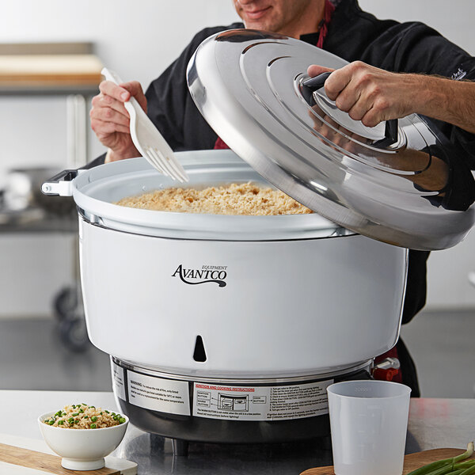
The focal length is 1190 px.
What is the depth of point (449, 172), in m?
1.687
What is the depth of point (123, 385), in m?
1.717
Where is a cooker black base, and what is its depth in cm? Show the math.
Position in the image: (229, 427)
Edges: (131, 423), (328, 420)
Size in pixels = sqrt((328 - 131)**2 + (423 - 420)**2) = 197 px
Actual size ~ 27.6 cm
Depth = focal length * actual size / size in pixels = 1190 * 27.6 / 197 = 166.7 cm
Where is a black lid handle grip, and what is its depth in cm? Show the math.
Position in the image: (320, 84)
Edges: (305, 80), (397, 139)
Size in pixels = sqrt((397 - 305)**2 + (139 - 80)**2) = 109 px
Actual size ~ 15.5 cm
Depth = focal length * actual size / size in pixels = 1190 * 15.5 / 109 = 169.2 cm
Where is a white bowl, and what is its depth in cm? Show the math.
Position in the image: (81, 443)
Edges: (45, 441), (117, 446)
Size in pixels = sqrt((117 - 45)**2 + (446 - 441)**2) = 72 px
Actual size ~ 9.8 cm
Depth = focal length * actual size / size in pixels = 1190 * 9.8 / 72 = 162.0 cm
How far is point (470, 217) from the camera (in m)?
1.651
